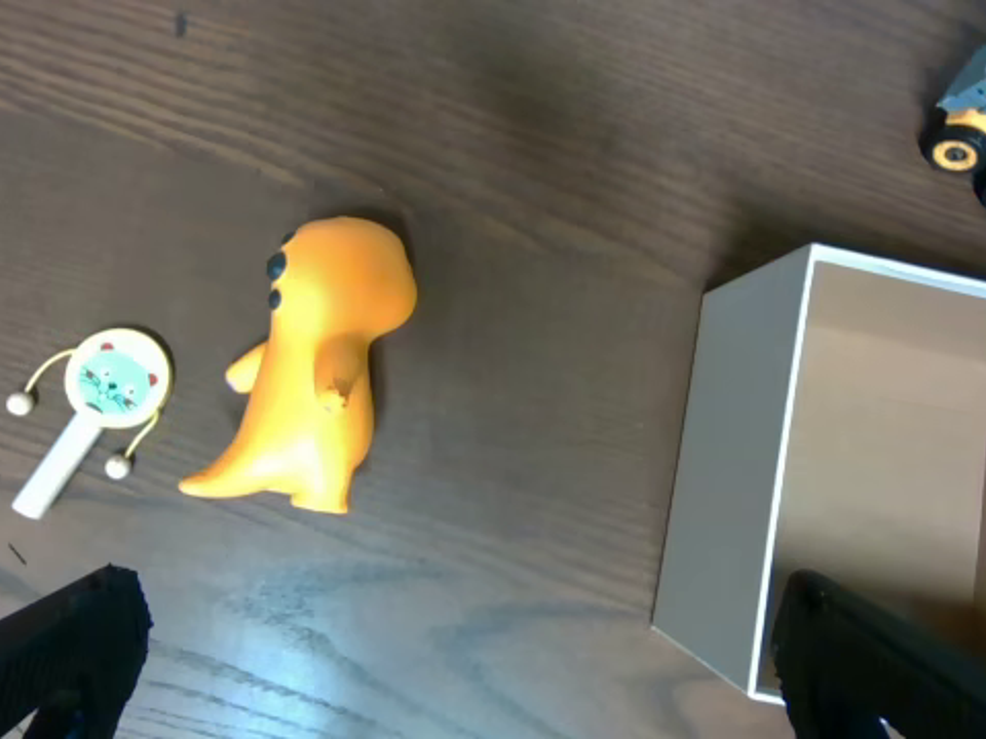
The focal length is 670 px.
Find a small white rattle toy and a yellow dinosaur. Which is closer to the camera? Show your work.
Small white rattle toy: at (93, 403), depth ≈ 33.0 cm
Yellow dinosaur: at (311, 380), depth ≈ 28.8 cm
Comparison: 28.8 < 33.0
Closer to the camera: yellow dinosaur
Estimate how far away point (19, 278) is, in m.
0.34
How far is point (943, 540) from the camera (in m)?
0.37
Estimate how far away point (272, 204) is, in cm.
35.9
